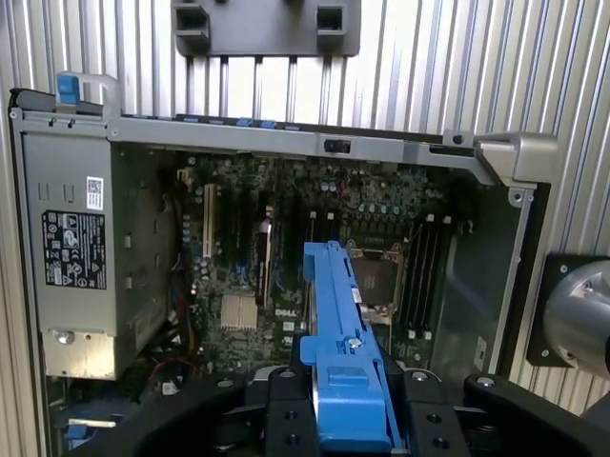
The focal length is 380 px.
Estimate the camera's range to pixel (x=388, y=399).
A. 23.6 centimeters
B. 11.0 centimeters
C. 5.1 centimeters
B. 11.0 centimeters
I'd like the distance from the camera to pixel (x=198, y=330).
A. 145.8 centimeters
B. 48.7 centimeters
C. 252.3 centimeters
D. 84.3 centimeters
B. 48.7 centimeters
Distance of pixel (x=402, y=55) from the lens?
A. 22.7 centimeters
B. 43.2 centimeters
B. 43.2 centimeters
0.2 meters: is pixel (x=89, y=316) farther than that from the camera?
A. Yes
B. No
A. Yes
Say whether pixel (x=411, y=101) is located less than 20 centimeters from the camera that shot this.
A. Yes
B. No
B. No
